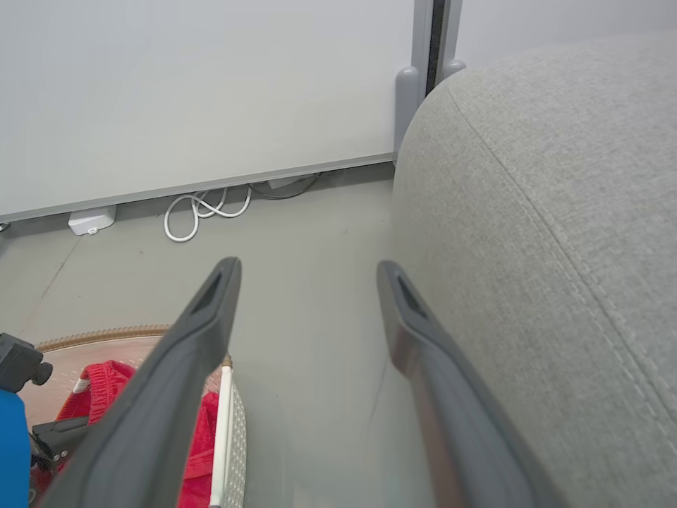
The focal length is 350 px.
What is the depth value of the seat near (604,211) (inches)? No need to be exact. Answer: 7 inches
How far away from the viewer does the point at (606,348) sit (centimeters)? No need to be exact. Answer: 14 centimeters
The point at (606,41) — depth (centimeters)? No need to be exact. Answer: 31 centimeters
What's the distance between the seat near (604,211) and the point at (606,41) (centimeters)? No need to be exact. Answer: 24 centimeters
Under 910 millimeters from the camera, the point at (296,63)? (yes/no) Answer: yes
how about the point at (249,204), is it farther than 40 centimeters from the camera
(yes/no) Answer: yes
